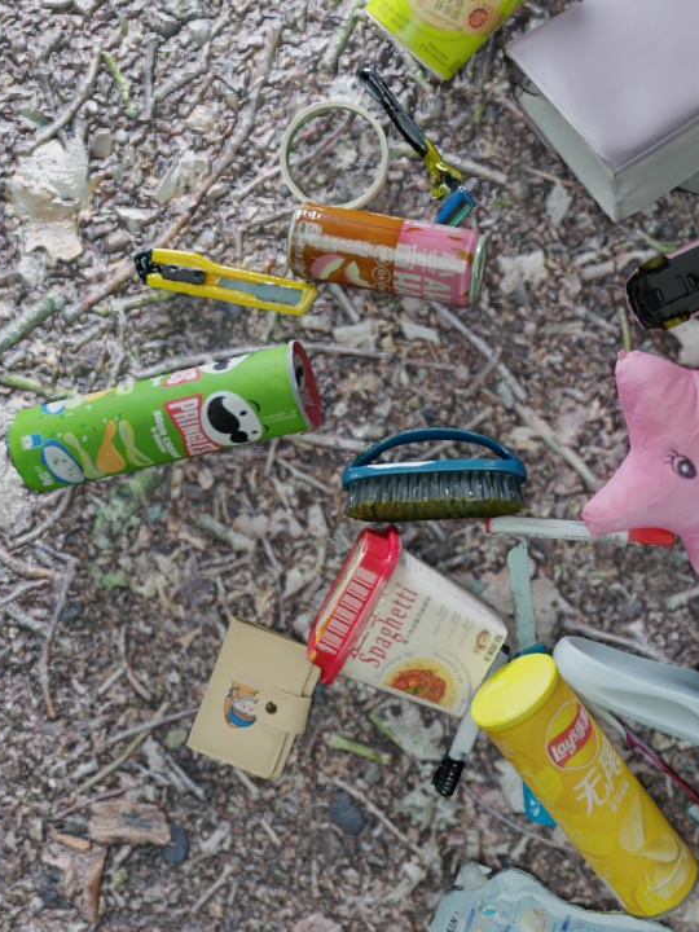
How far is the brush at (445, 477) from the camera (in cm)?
91.4
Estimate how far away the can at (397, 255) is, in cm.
90.3
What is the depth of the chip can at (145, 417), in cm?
92.5
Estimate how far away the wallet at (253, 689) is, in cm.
95.6
